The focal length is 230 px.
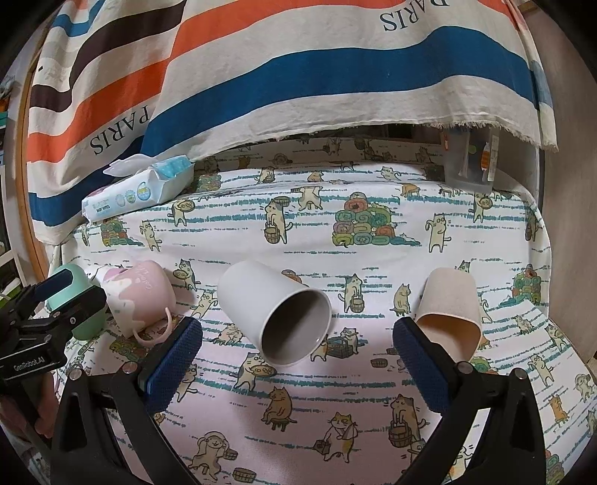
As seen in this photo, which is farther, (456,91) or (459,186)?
(459,186)

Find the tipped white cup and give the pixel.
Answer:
(274, 311)

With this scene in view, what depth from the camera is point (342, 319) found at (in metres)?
0.27

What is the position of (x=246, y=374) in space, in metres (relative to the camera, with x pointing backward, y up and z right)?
(-0.200, -0.121, -0.052)

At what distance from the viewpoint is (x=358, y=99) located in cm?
23.2

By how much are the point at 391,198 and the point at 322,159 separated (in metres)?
0.18

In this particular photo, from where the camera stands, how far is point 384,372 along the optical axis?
18.6cm

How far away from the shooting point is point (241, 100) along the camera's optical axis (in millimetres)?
262

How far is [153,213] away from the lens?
27.6 cm

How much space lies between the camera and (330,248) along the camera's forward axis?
270 millimetres

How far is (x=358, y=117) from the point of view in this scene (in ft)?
0.81

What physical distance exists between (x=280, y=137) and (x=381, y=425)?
0.32 metres

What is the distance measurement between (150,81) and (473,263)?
59.8 cm

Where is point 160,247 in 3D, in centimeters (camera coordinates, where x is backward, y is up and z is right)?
(-29.9, 0.6, -20.7)

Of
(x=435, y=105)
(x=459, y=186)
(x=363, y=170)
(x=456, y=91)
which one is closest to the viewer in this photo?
(x=456, y=91)

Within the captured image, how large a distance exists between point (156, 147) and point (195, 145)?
0.08 metres

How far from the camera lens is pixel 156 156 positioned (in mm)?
322

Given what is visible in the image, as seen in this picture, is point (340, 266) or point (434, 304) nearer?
point (434, 304)
